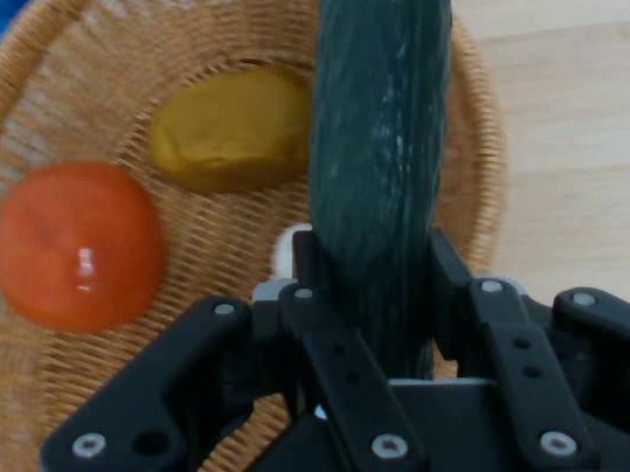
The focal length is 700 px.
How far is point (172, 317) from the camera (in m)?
0.373
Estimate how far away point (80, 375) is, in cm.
38.4
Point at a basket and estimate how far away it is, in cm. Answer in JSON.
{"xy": [9, 88], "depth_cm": 36.7}
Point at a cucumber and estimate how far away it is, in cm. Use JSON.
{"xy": [379, 133], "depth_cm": 17.2}
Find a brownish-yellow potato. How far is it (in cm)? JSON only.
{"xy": [232, 129], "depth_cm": 32.4}
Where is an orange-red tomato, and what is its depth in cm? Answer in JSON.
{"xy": [80, 244], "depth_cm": 33.0}
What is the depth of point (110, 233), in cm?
33.7
